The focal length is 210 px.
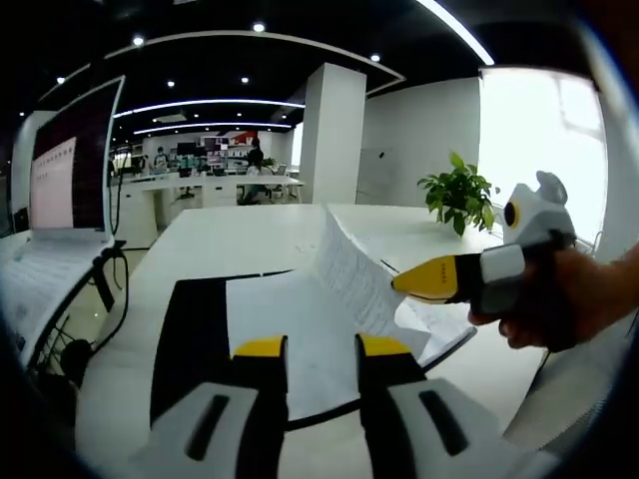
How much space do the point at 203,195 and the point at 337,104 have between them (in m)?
2.167

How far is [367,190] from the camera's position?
368.5 centimetres

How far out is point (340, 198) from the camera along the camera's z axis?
10.188 feet

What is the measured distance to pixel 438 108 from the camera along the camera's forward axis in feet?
7.350

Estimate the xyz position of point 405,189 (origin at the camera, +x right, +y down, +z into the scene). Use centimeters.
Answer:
(127.0, -76.2, 293.5)

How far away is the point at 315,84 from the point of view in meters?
2.572

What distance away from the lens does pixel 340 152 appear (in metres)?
2.837

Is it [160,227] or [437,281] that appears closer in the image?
[437,281]

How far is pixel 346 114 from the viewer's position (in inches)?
104.29

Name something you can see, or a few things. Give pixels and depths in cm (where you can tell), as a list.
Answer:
- page (349,274)
- potted plant (459,195): 76.2 cm
- folder (191,330): 24.6 cm

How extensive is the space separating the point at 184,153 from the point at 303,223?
534.6cm

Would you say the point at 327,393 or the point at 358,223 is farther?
the point at 358,223

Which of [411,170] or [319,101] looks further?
[411,170]

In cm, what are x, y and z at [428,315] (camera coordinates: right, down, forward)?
(18.0, 12.9, 30.5)

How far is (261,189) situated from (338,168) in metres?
2.333

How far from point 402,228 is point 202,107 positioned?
6.238 metres

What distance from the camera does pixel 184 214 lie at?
812 millimetres

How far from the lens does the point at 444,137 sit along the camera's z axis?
2.251m
